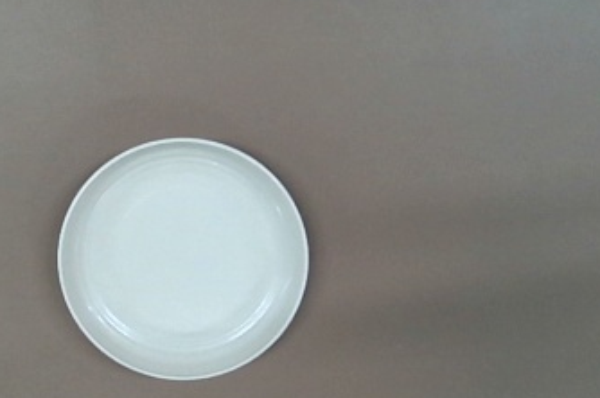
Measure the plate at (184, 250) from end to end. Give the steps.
Physical size ≈ 19.9 cm
Opposite edges: (58, 259), (308, 259)
Size in the image = 308 - 58 = 250 px
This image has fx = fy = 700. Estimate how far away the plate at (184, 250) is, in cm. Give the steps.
Depth = focal length · physical size / size in the image = 700 · 19.9 / 250 = 55.7 cm
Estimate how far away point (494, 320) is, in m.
0.589
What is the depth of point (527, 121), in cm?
55.1
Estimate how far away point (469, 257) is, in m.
0.576
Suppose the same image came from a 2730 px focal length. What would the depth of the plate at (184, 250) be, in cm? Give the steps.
Depth = focal length · physical size / size in the image = 2730 · 19.9 / 250 = 217.3 cm
